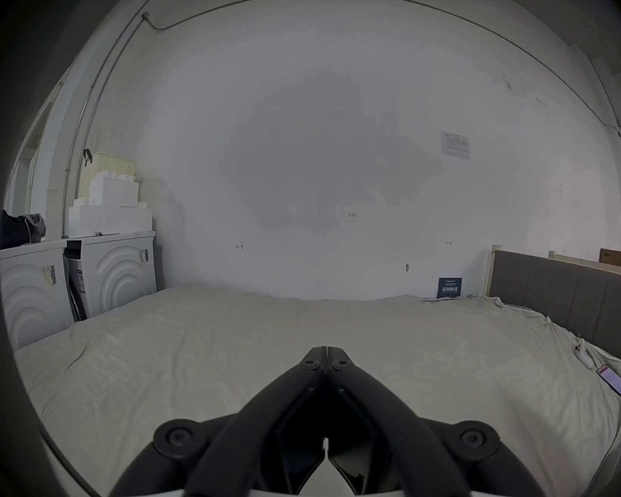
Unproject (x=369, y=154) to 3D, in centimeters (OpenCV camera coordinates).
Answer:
(32.5, -53.6, 110.3)

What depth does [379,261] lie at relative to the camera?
115.1cm

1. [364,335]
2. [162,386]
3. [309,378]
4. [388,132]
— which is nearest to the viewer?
[309,378]

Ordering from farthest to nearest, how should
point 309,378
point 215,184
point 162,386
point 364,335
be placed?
1. point 215,184
2. point 364,335
3. point 162,386
4. point 309,378

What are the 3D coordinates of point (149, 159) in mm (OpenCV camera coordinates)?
(-1217, -669, 1227)

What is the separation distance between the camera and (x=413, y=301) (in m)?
1.030

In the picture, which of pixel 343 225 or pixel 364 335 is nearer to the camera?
pixel 364 335

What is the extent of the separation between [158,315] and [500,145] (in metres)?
2.247

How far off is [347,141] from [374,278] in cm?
79.8

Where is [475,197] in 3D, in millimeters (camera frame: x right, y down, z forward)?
(1031, -339, 1063)

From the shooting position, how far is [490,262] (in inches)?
40.43

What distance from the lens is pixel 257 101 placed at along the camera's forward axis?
1.120 metres

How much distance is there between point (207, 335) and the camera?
64.0 centimetres

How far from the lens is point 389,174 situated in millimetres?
1104

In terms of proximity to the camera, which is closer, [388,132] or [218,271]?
[388,132]

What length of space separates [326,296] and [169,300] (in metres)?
0.849

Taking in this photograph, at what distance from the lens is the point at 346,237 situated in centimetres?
115.6

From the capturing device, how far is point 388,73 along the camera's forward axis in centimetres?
102.9

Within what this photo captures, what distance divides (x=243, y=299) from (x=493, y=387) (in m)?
1.083

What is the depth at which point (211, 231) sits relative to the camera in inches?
48.18

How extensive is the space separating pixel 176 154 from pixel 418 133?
1.571 m

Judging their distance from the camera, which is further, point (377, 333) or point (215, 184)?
point (215, 184)

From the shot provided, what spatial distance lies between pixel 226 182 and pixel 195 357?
994 mm
